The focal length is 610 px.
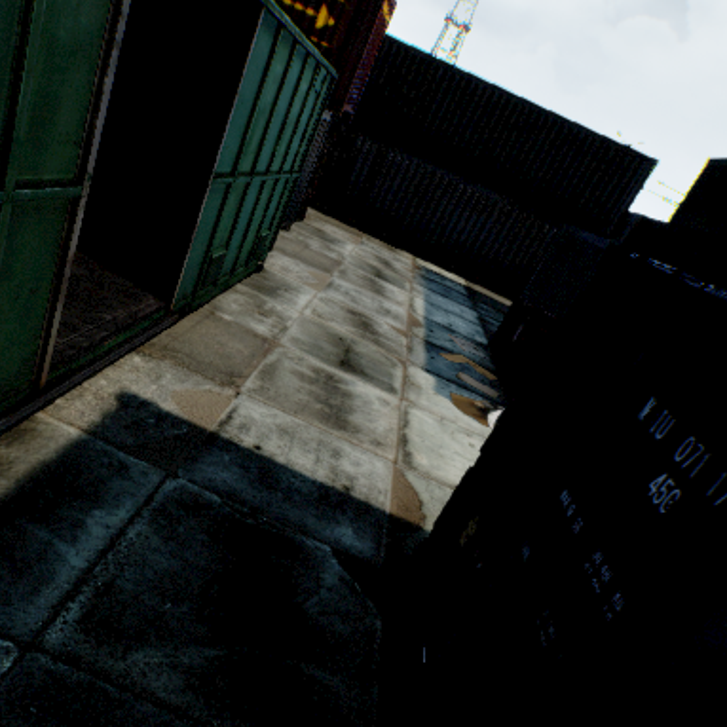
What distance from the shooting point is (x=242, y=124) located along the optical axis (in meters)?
6.82

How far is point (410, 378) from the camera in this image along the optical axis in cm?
971

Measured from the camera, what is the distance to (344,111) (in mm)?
16643

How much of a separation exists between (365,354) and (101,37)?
6.70 meters

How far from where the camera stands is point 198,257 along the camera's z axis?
284 inches

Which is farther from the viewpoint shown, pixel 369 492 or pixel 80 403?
pixel 369 492

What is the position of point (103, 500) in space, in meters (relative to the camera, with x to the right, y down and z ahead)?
(-1.84, 0.97, 4.03)

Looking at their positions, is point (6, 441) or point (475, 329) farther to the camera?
point (475, 329)

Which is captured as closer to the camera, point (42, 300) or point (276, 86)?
point (42, 300)

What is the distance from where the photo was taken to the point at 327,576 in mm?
4380

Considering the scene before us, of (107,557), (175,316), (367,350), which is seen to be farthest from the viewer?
(367,350)

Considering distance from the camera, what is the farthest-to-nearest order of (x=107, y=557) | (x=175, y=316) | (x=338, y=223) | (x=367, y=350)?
(x=338, y=223), (x=367, y=350), (x=175, y=316), (x=107, y=557)

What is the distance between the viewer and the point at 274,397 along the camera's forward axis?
6841mm

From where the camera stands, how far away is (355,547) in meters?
4.88

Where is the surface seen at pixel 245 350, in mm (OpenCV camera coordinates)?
(-1533, -140, 7773)

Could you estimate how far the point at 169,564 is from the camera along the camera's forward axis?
12.3 ft

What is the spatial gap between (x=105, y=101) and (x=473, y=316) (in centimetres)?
1424

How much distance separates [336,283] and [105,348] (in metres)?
8.54

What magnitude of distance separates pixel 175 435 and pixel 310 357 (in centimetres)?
355

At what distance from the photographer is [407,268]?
1990 centimetres

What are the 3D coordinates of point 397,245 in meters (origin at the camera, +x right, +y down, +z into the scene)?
(1.13, -4.15, 23.28)

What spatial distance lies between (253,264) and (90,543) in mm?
7603

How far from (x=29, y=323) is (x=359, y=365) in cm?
573
